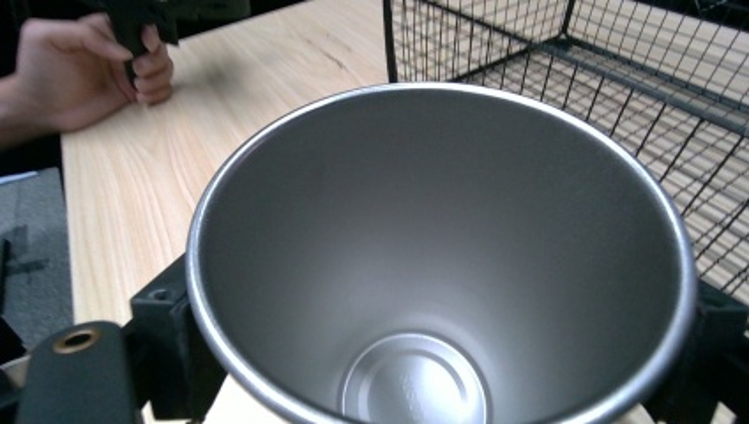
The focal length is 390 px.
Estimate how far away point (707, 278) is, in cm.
20.1
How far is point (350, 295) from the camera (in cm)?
11.8
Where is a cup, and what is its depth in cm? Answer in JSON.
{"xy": [442, 246], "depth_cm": 11.5}
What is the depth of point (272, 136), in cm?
8.0
